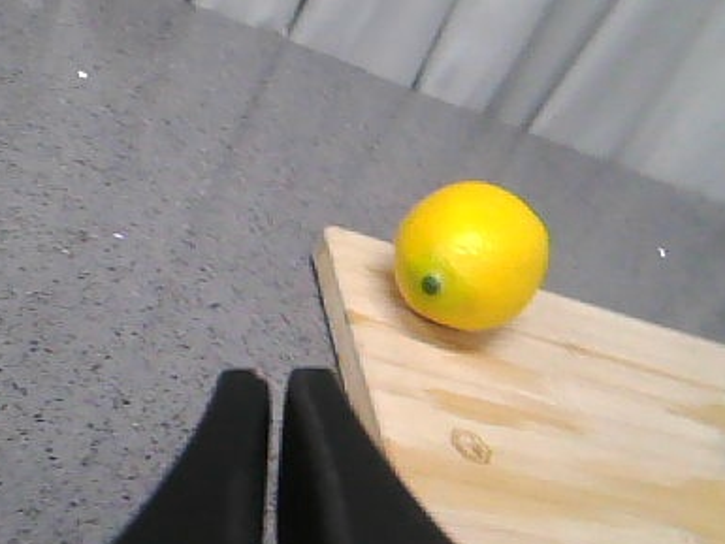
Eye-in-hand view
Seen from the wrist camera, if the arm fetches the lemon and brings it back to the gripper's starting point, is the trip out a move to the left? no
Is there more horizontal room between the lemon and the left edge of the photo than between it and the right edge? yes
